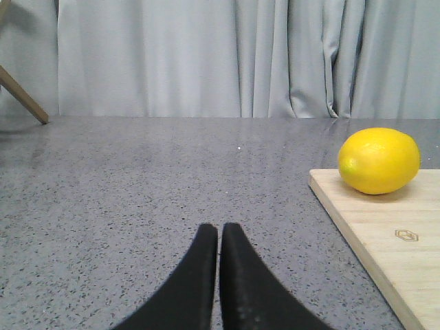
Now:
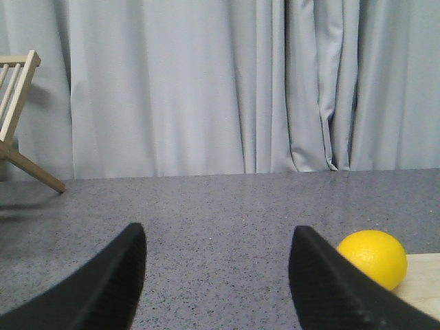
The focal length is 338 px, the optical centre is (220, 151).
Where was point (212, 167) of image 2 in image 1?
[206, 109]
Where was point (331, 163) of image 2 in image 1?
[332, 108]
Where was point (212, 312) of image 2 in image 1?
[202, 210]
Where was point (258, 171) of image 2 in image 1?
[255, 115]
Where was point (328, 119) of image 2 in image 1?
[332, 58]
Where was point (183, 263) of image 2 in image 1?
[173, 175]
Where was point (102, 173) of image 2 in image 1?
[89, 110]
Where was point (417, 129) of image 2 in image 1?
[422, 77]
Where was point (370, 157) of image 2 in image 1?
[372, 104]
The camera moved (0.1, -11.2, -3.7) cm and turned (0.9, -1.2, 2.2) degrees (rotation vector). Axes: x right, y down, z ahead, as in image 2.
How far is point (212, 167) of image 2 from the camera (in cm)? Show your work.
Same point in image 1: (206, 109)
Lens distortion: small
Without the rotation = (206, 109) rotated by (-0.9, 1.2, -2.2) degrees = (212, 115)
Parallax in y = 115 - 167 = -52 px
Pixels from centre = 115 - 151 = -36 px
Depth = (focal length * move down - pixels from centre * move ahead) / parallax = (338 * (-11.2) - (-36) * (-3.7)) / (-52) = (-3785.6 - 133.2) / (-52) = -3918.8 / (-52) = 75.4 cm
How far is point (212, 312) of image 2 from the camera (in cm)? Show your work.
Same point in image 1: (202, 210)
Lens distortion: small
Without the rotation = (202, 210) rotated by (-0.9, 1.2, -2.2) degrees = (211, 216)
Parallax in y = 216 - 312 = -96 px
Pixels from centre = 216 - 151 = 65 px
Depth = (focal length * move down - pixels from centre * move ahead) / parallax = (338 * (-11.2) - 65 * (-3.7)) / (-96) = (-3785.6 - (-240.5)) / (-96) = -3545.1 / (-96) = 36.9 cm
